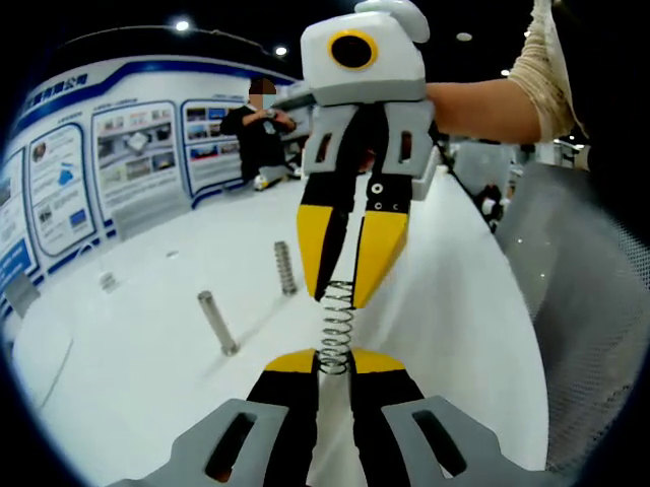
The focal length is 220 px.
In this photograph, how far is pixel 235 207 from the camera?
31.07 inches

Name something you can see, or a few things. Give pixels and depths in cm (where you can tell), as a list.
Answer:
- bare metal pin [216,323]: 14.0 cm
- small steel spring [337,327]

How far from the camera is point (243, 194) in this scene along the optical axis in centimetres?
97.5

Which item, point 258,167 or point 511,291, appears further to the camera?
point 258,167

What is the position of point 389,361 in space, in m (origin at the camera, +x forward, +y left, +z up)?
(0.085, -0.027, -0.051)

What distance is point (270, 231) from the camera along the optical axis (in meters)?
0.440

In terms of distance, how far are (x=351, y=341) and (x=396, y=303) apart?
0.205ft

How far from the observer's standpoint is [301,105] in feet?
8.346

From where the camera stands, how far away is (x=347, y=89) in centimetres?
11.0

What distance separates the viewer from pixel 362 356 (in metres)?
0.093

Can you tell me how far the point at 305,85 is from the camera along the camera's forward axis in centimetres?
208.2

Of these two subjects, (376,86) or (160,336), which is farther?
(160,336)

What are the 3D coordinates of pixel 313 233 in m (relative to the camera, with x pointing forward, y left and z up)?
(0.107, 0.008, 0.008)

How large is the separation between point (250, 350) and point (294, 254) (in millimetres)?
185

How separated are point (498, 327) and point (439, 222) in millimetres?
295

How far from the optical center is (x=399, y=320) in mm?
177

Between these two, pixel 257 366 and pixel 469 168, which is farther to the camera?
pixel 469 168

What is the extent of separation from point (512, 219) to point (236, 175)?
264.3cm
